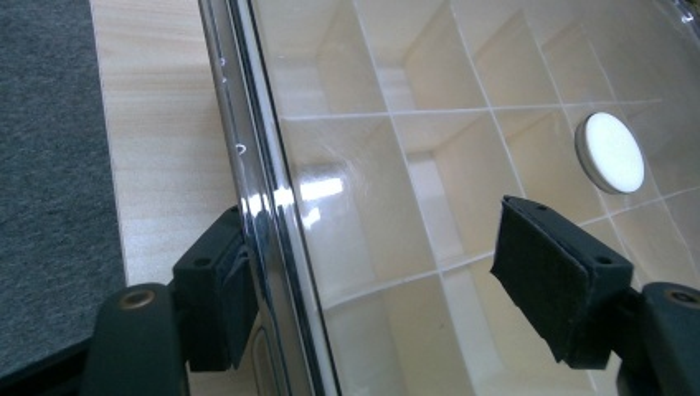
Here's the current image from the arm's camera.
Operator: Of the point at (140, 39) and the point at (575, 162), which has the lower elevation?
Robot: The point at (140, 39)
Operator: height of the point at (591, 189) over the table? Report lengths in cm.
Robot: 3.3cm
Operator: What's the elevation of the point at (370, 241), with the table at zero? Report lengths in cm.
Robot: 0.0cm
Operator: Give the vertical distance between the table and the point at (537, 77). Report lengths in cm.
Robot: 3.0cm
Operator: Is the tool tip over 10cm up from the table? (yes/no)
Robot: No
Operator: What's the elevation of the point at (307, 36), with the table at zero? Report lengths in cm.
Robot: 1.6cm
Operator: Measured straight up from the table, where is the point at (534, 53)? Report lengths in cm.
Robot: 3.4cm
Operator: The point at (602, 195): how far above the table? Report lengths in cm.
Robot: 3.5cm
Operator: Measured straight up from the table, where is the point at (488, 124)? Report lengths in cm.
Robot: 3.7cm
